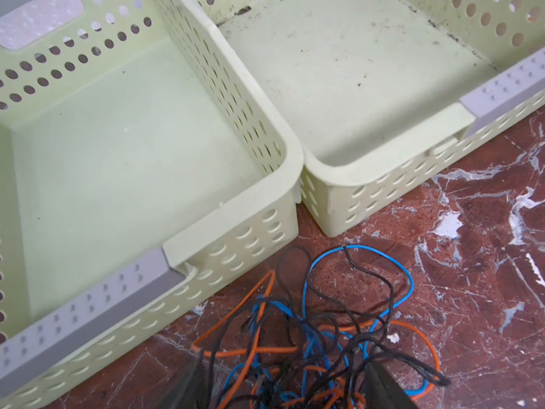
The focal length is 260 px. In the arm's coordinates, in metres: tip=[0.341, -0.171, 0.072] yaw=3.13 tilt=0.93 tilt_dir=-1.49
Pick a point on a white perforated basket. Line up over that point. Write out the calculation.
White perforated basket: pixel (111, 173)
Where the gripper would land: (298, 371)
Gap right in the image ≈ -0.158 m
Gap up in the image ≈ 0.142 m
Image right, in the arm's axes = (cos(yaw), sin(yaw)) = (cos(3.13), sin(3.13)) = (-1.000, 0.012)
Image up, in the arm's axes = (-sin(yaw), cos(yaw)) = (-0.012, -1.000)
Move = gap right × image right + gap up × image up = -0.158 × (-1.000, 0.012) + 0.142 × (-0.012, -1.000) = (0.156, -0.144) m
Goal = tip + move = (0.341, -0.171) + (0.156, -0.144) = (0.497, -0.315) m
Distance to move = √(0.156² + (-0.144)²) = 0.212 m
Lined up to begin with (within 0.02 m)? 0.212 ≥ 0.02, so no
